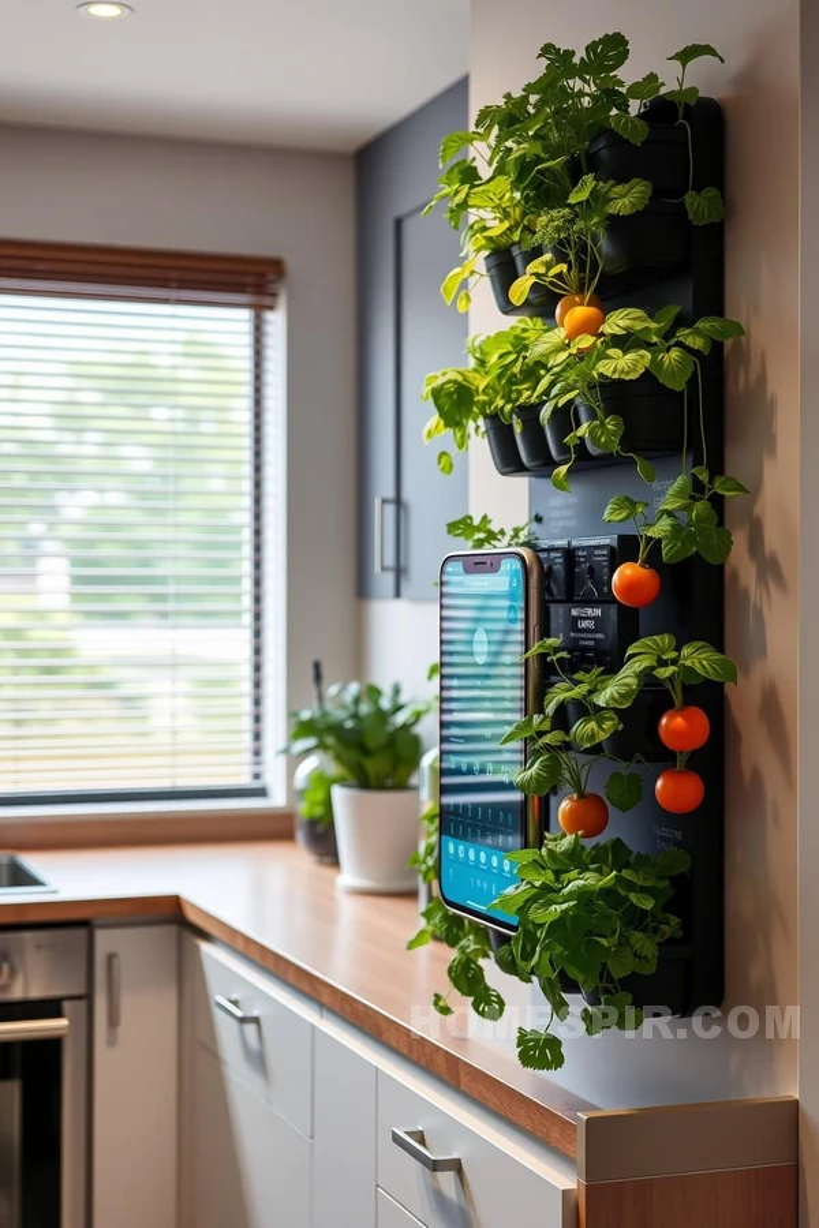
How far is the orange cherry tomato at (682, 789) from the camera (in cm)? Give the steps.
Edge pixels: (654, 791), (705, 791)
Actual size ≈ 4.9 cm
Size in the image = 705 − 654 = 51 px
Focal length ≈ 1560 px
Depth = focal length × actual size / size in the image = 1560 × 4.9 / 51 = 149.9 cm
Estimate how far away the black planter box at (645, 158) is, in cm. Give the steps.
Edge pixels: (588, 160), (688, 160)
Actual size ≈ 10.1 cm
Size in the image = 688 − 588 = 100 px
Depth = focal length × actual size / size in the image = 1560 × 10.1 / 100 = 157.6 cm
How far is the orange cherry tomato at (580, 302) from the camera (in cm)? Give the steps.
Edge pixels: (555, 317), (600, 300)
Actual size ≈ 5.1 cm
Size in the image = √((600 − 555)² + (317 − 300)²) = 48 px
Depth = focal length × actual size / size in the image = 1560 × 5.1 / 48 = 165.7 cm
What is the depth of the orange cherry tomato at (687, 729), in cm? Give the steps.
Edge pixels: (657, 729), (710, 729)
Actual size ≈ 5.1 cm
Size in the image = 710 − 657 = 53 px
Depth = focal length × actual size / size in the image = 1560 × 5.1 / 53 = 150.1 cm
